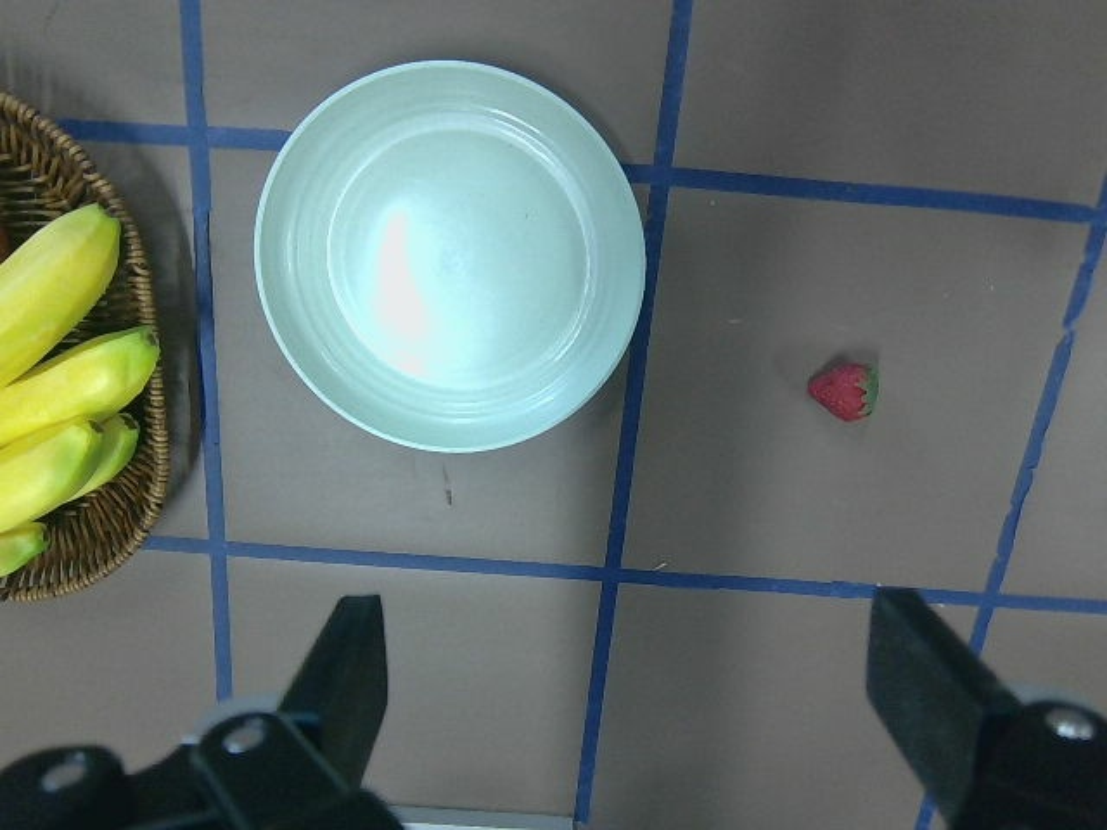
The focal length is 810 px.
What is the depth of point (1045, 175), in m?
0.425
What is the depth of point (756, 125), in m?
0.415
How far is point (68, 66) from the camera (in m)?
0.402
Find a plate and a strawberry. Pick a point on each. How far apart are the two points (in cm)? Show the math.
Plate: pixel (452, 251), depth ≈ 42.9 cm
Strawberry: pixel (848, 388), depth ≈ 43.4 cm
Offset across the image ≈ 22.4 cm
Depth offset = 43.4 − 42.9 = 0.5 cm
Distance = √(offset across the image² + depth offset²) = √(22.4² + 0.5²) = 22.4 cm
